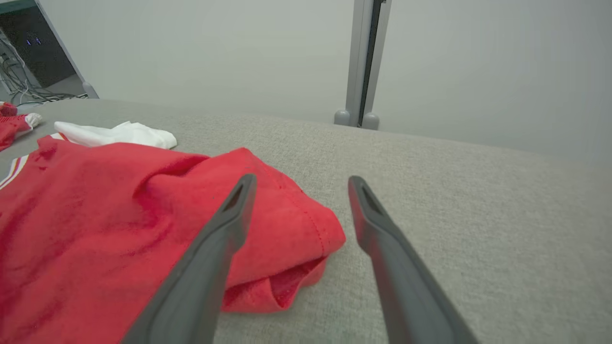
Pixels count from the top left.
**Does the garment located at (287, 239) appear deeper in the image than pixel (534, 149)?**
no

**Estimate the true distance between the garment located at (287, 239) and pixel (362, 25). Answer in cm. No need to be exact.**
47cm

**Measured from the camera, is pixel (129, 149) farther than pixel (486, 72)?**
no

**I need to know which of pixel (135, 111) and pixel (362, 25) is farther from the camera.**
pixel (362, 25)

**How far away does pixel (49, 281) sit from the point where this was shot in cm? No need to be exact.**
13cm

